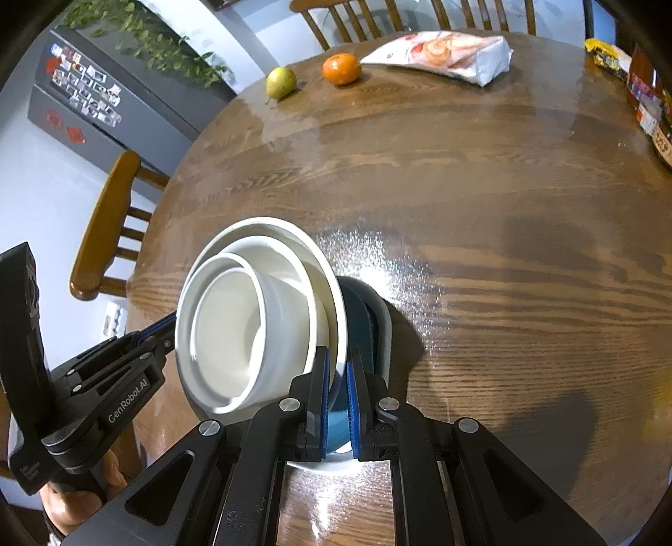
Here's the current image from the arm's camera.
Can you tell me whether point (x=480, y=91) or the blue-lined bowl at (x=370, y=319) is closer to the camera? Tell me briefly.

That's the blue-lined bowl at (x=370, y=319).

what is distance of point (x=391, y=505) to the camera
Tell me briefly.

It's about 144 millimetres away.

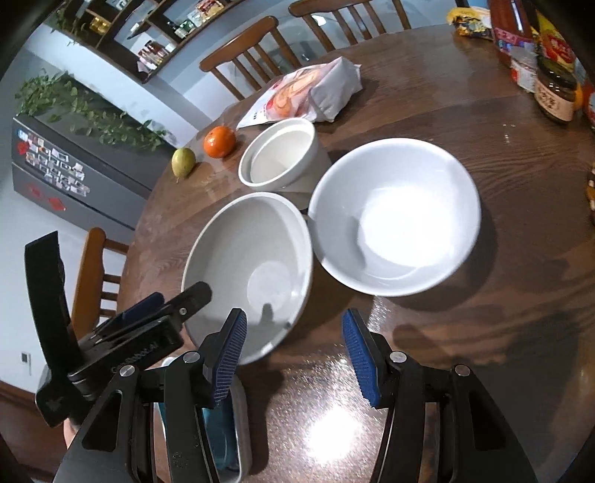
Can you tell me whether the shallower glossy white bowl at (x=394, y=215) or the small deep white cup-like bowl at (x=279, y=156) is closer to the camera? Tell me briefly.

That's the shallower glossy white bowl.

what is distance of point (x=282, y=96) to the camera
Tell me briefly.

It's about 261 millimetres away.

